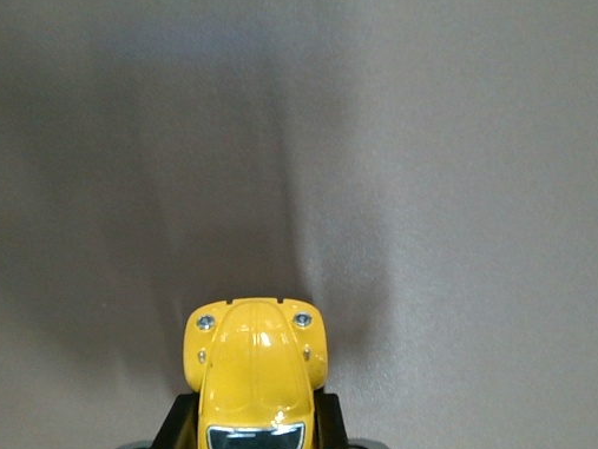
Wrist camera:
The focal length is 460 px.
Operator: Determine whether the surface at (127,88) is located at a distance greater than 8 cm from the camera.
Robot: Yes
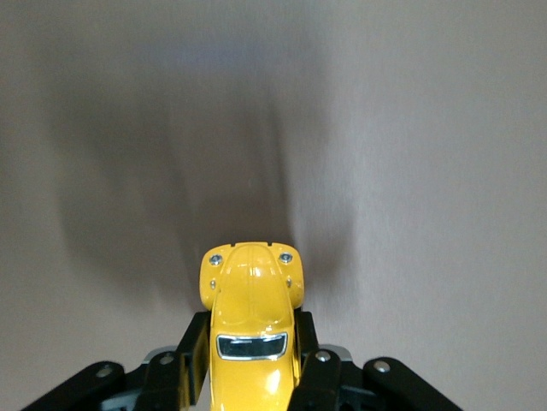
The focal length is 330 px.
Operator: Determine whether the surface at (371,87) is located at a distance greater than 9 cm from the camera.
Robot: Yes
